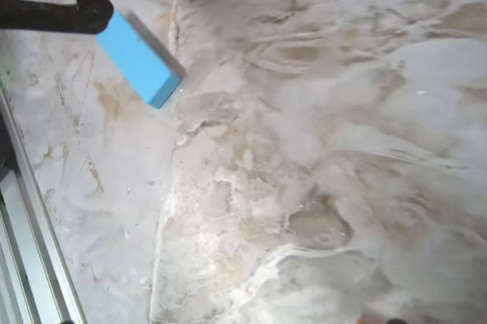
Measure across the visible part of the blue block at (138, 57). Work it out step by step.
Real span ≈ 2.8 cm
Opposite edges: (122, 73), (150, 47)
Span in the image = √((150 - 122)² + (73 - 47)²) = 38 px
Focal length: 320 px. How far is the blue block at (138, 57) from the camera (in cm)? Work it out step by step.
Depth = focal length × real span / span in the image = 320 × 2.8 / 38 = 23.6 cm
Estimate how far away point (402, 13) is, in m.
0.182
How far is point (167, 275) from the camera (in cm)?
21.5
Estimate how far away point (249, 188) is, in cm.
20.1
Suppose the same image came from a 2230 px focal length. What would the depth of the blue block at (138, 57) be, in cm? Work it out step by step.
Depth = focal length × real span / span in the image = 2230 × 2.8 / 38 = 164.3 cm
